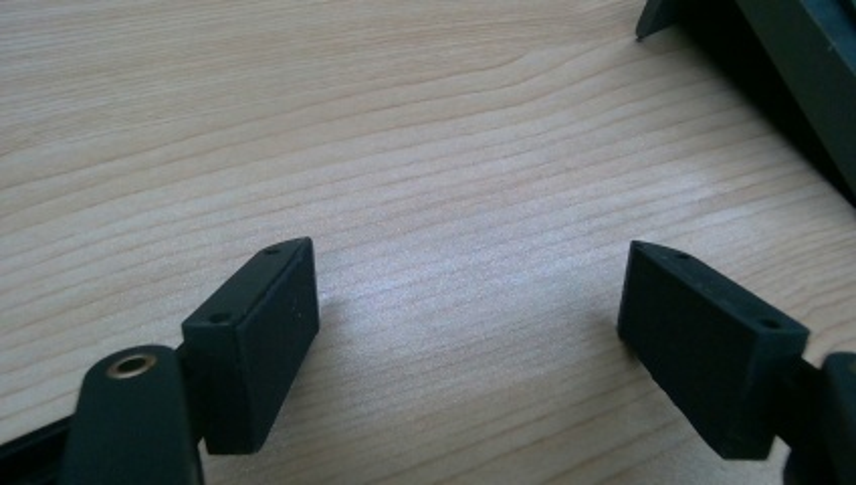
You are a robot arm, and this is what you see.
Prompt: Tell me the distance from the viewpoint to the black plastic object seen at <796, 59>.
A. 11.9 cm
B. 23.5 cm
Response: A

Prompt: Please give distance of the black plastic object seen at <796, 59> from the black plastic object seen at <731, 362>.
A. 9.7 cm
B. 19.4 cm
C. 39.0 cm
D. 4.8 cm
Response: A

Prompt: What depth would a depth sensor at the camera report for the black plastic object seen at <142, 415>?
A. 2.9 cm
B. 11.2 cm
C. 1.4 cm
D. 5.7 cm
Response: D

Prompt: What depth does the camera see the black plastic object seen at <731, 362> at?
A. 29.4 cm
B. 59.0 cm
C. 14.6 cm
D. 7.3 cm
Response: D

